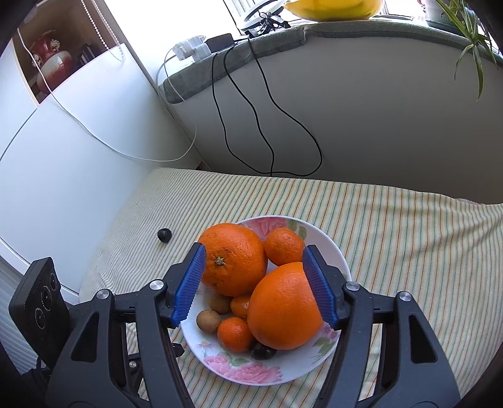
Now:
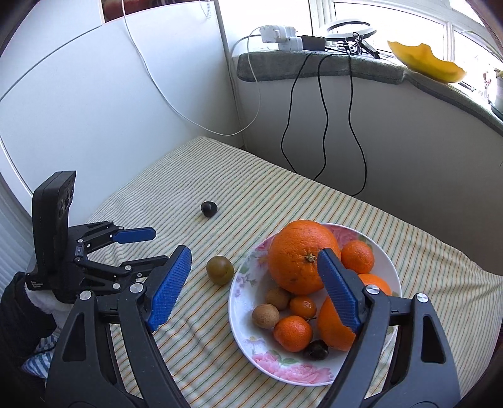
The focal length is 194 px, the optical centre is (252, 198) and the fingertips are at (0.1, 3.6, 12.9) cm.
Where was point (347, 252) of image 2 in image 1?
[266, 245]
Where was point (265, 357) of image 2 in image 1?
[216, 358]
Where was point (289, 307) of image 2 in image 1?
[231, 310]
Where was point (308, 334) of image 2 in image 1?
[245, 334]
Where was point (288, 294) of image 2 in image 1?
[226, 298]
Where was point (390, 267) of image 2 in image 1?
[331, 246]
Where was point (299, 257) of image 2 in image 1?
[210, 262]
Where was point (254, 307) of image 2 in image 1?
[198, 314]
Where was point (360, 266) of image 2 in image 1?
[281, 256]
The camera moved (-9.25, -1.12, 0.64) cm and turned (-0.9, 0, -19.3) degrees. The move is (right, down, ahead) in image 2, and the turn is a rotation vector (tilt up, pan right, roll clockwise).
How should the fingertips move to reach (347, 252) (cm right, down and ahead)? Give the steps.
Match in image 1: (266, 245)
Lens distortion: too large to triangulate
Estimated depth ≈ 16.3 cm
Right of the camera ≈ 9.0 cm
Down from the camera ≈ 5.2 cm
Offset = (right, down, depth) - fingertips = (9.0, 5.2, 16.3) - (0.1, 3.6, 12.9) = (8.9, 1.6, 3.4) cm
Would closing now pinch that exact spot? no
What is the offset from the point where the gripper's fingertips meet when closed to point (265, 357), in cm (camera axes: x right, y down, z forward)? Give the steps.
Match in image 1: (216, 358)
Lens distortion: too large to triangulate
Estimated depth ≈ 12.7 cm
Right of the camera ≈ 1.1 cm
Down from the camera ≈ 14.0 cm
Offset = (right, down, depth) - fingertips = (1.1, 14.0, 12.7) - (0.1, 3.6, 12.9) = (1.0, 10.4, -0.2) cm
Would closing now pinch that exact spot? no
